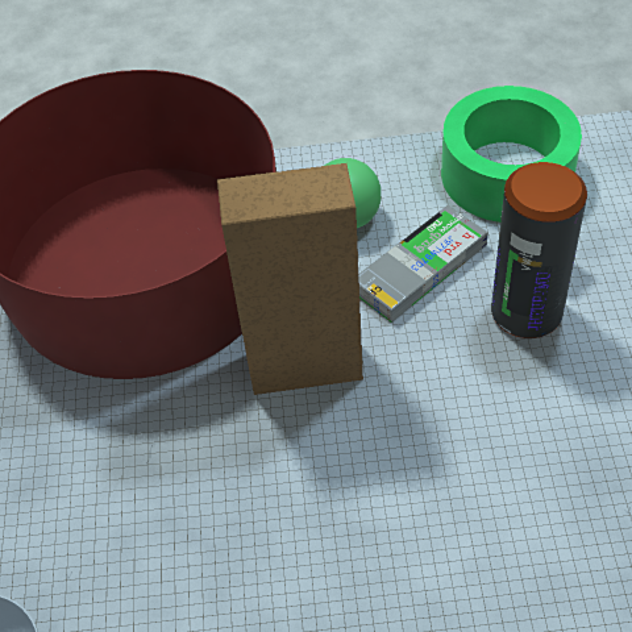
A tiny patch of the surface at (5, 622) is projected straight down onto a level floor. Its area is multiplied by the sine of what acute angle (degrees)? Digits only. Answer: 35
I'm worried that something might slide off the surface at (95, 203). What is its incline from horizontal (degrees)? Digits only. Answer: 0
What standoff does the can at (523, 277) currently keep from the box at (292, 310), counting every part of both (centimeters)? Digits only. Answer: 10.3
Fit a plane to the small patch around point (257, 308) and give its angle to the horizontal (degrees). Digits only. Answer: 90
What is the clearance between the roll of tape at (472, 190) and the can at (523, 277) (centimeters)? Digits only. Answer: 6.5
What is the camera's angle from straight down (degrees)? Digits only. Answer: 38
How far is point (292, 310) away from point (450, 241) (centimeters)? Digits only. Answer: 18.3
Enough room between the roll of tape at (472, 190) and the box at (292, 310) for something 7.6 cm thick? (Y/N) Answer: Y
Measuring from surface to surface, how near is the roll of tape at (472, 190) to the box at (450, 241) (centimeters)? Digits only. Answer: 1.6
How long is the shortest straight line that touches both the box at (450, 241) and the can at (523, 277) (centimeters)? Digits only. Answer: 3.9
